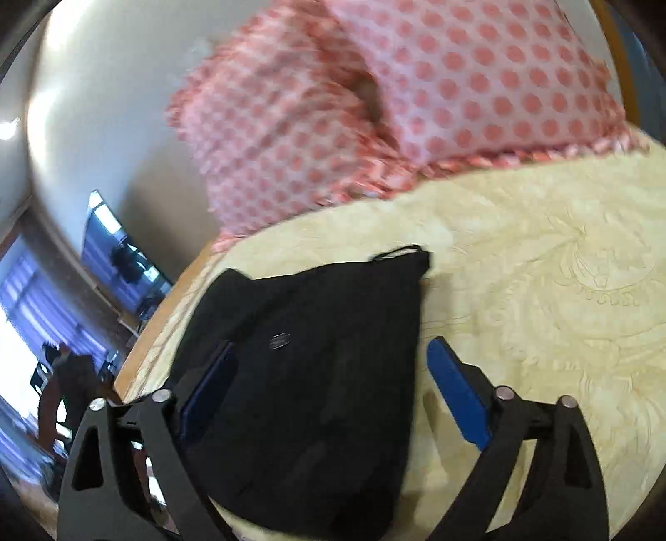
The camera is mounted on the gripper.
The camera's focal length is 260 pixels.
The surface at (162, 326) lies at a distance from the screen at (117, 258) of about 336.3 centimetres.
The z-distance from the camera to the pants at (312, 333) is 20.1 centimetres.
Relative to the camera, the screen at (117, 258) sits at a depth of 262.8 centimetres.
The surface at (490, 316) is at a depth of 15.8 centimetres.
The z-distance from the camera to the surface at (480, 292) is 17.6 centimetres.
The distance from the camera to the surface at (264, 246) minus the distance to the surface at (408, 475) comes out to 37.0 centimetres.
